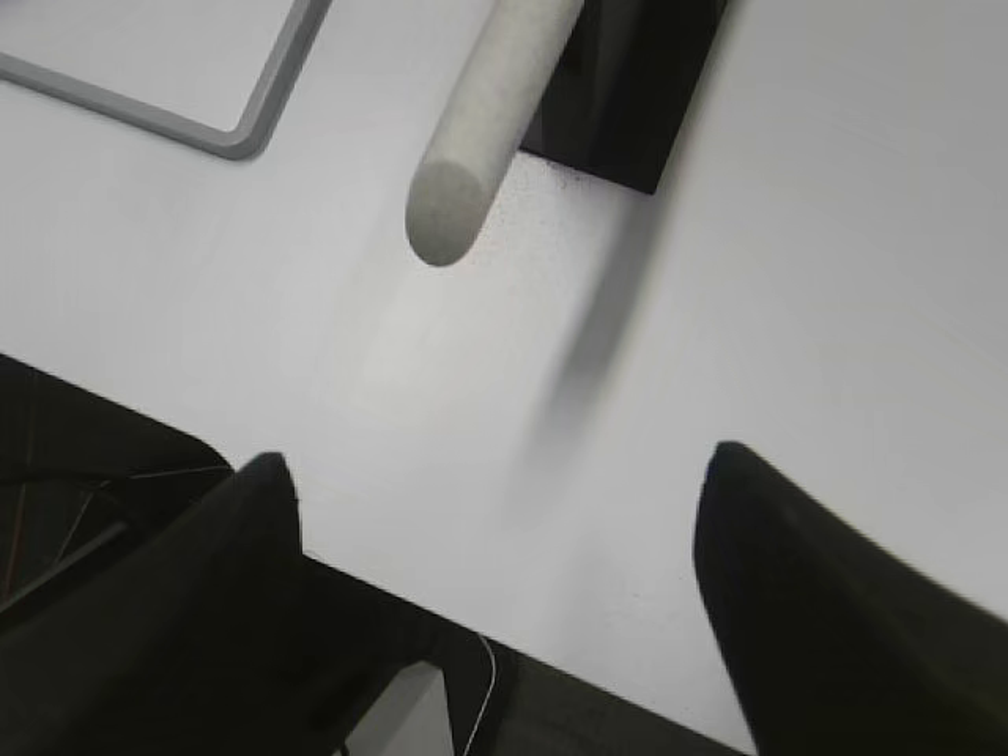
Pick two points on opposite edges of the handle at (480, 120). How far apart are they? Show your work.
Physical size ≈ 1.8 cm
Edge pixels: (448, 105), (522, 139)
Size in pixels = √((522 - 448)² + (139 - 105)²) = 81 px
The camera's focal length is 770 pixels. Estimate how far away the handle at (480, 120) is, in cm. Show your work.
Distance from the camera = focal length × physical size / size in pixels = 770 × 1.8 / 81 = 17.1 cm
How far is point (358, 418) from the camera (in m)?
0.311
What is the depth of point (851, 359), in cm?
30.0
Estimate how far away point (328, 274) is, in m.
0.320
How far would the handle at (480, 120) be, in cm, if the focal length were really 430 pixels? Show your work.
Distance from the camera = focal length × physical size / size in pixels = 430 × 1.8 / 81 = 9.6 cm
